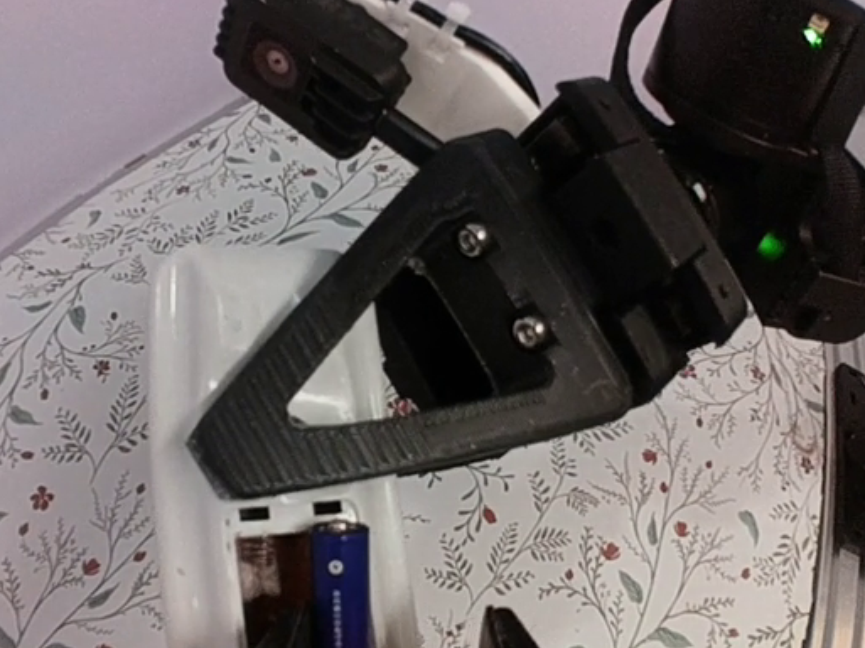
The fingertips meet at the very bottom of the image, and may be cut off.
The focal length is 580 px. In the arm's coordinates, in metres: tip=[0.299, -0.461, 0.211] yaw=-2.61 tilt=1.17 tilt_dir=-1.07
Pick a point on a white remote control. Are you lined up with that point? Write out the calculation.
White remote control: at (182, 534)
Spot straight below the gripper: (396, 641)
Gap right in the picture ≈ -0.039 m
Gap up in the picture ≈ 0.013 m
Picture right, in the arm's axes = (cos(yaw), sin(yaw)) = (cos(-2.61), sin(-2.61)) = (-0.862, -0.507)
Picture up, in the arm's axes = (-sin(yaw), cos(yaw)) = (0.507, -0.862)
Move = gap right × picture right + gap up × picture up = -0.039 × (-0.862, -0.507) + 0.013 × (0.507, -0.862) = (0.040, 0.009) m
Target = tip + move = (0.299, -0.461) + (0.040, 0.009) = (0.339, -0.452) m
Distance to move = √(0.040² + 0.009²) = 0.041 m
Lined up (within 0.02 m)? 0.041 ≥ 0.02, so no
